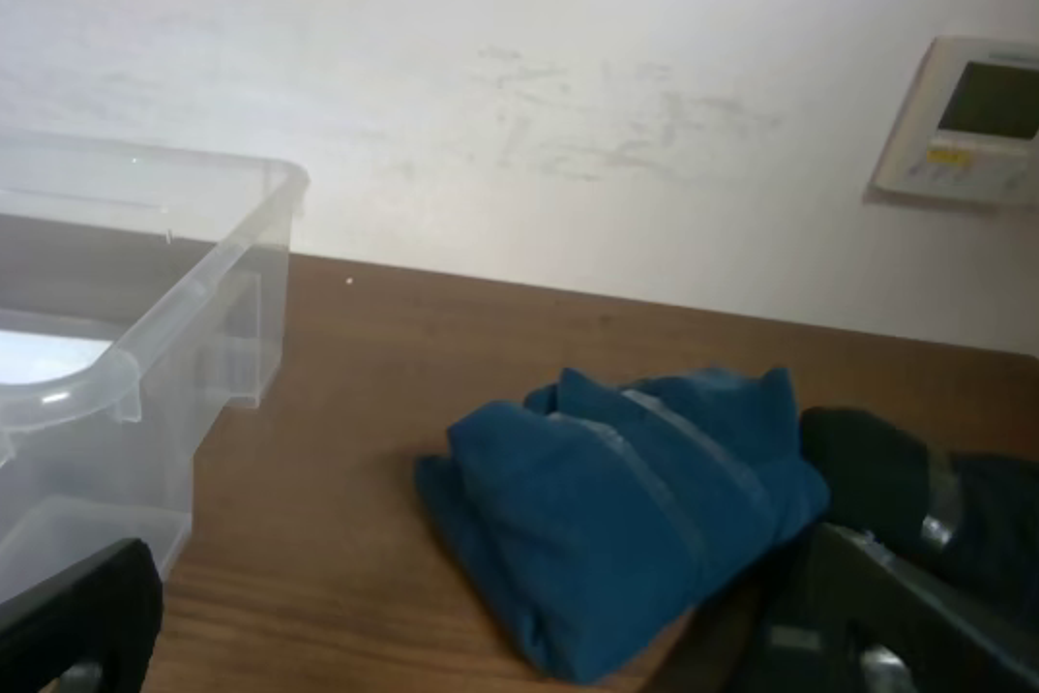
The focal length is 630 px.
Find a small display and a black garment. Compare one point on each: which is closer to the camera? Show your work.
Small display: at (1007, 95), depth ≈ 49.7 cm
Black garment: at (1010, 550), depth ≈ 32.4 cm
Depths: 32.4 < 49.7
Closer to the camera: black garment
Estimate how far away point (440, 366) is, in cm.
48.2
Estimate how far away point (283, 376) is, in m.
0.443
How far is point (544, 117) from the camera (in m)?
0.555
